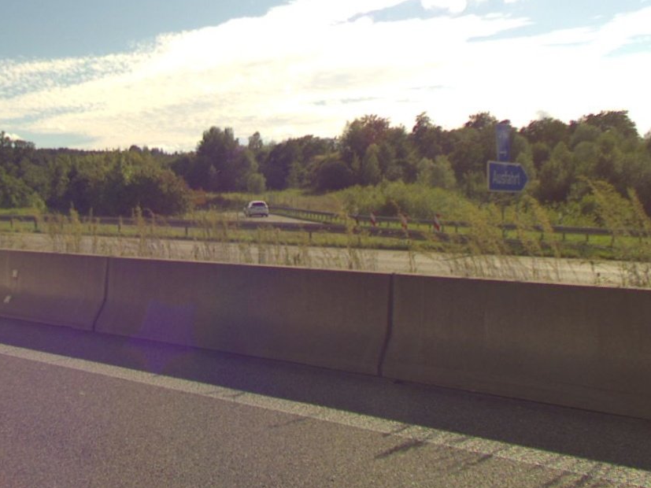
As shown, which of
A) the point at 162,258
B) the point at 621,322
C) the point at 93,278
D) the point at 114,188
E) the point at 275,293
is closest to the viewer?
the point at 621,322

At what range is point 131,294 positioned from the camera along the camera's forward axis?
8427mm

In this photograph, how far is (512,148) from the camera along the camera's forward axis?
27.5 metres

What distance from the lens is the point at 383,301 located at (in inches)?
271

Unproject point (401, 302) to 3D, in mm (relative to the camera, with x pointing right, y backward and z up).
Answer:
(607, -6813, -467)

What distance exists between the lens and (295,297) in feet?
24.0

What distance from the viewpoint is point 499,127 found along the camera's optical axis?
26791mm

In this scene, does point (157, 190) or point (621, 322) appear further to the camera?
point (157, 190)

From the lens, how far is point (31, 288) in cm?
935

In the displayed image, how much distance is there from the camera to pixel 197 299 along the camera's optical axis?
7974 mm

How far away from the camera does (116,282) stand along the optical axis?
8.59 m

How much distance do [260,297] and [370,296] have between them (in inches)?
46.2

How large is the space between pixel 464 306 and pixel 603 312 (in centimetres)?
100

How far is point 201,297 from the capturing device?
7968 mm

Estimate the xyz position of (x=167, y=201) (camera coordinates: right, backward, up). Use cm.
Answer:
(-1065, -5189, 278)

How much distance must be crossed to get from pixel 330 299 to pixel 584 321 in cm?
209

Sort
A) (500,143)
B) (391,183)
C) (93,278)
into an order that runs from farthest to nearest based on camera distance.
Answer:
(391,183) > (500,143) > (93,278)

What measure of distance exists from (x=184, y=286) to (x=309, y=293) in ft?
4.99

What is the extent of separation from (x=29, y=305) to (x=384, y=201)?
176ft

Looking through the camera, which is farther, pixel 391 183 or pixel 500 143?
pixel 391 183

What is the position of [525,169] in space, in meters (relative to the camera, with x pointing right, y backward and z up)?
(6.65, -28.37, 2.51)

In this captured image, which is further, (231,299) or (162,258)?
(162,258)

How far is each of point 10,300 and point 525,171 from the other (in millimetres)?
21918
